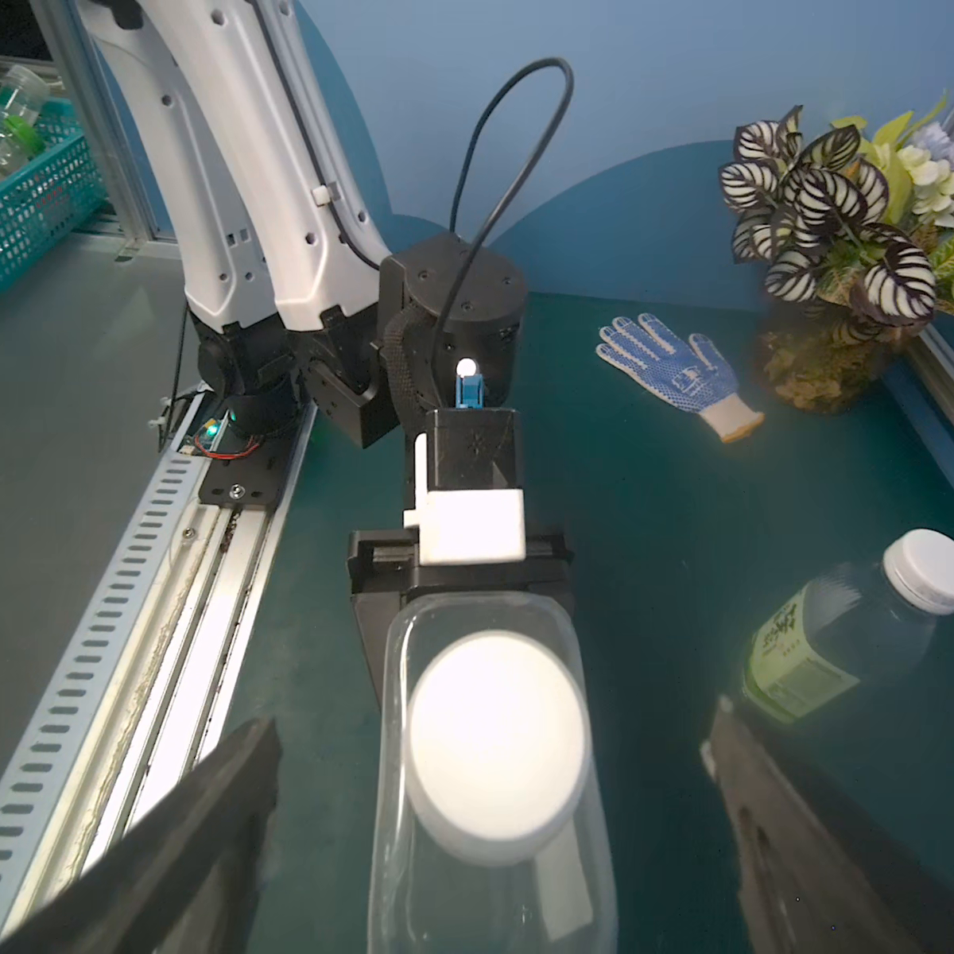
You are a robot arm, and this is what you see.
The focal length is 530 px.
How far left/right must the TCP travel to sit in line with the white bottle cap located at column 930, row 568 in inches? Tell me briefly.
=> 9.3in to the right or so.
How far left/right must the TCP travel to sit in line with the slim bottle located at column 851, row 634 in inches? Tell me briefly.
=> 8.4in to the right or so.
How much further along its pointing direction must the tool tip go to reach the level of the slim bottle located at column 851, row 634 in inches? Tell me briefly.
=> The slim bottle located at column 851, row 634: 7.3in.
How far does the hand need to go straight ahead to be even with the white bottle cap located at column 930, row 568 in inches? Tell me briefly.
=> About 6.9in, forward only.
